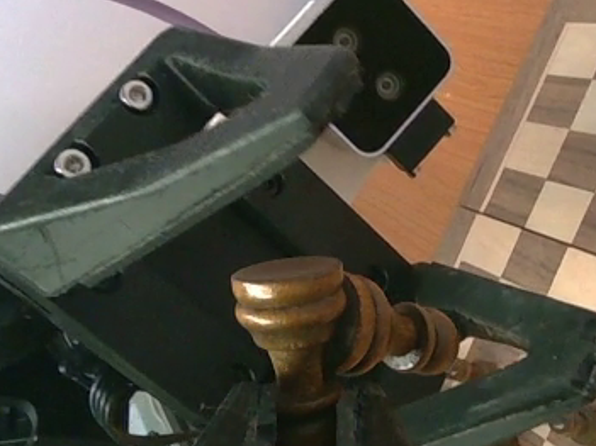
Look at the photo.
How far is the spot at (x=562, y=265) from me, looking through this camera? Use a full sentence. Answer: The distance between the lens and the spot at (x=562, y=265) is 33.0 cm.
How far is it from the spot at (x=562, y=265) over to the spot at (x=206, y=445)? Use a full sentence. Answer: The estimated distance from the spot at (x=206, y=445) to the spot at (x=562, y=265) is 29.5 cm.
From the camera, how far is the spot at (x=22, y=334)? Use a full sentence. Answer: The range from the camera to the spot at (x=22, y=334) is 21.3 cm.
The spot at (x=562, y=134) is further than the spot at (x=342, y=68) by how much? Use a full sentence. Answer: The spot at (x=562, y=134) is farther from the camera than the spot at (x=342, y=68) by 25.7 cm.
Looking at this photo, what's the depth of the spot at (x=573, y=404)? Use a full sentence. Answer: From the look of it, the spot at (x=573, y=404) is 11.1 cm from the camera.
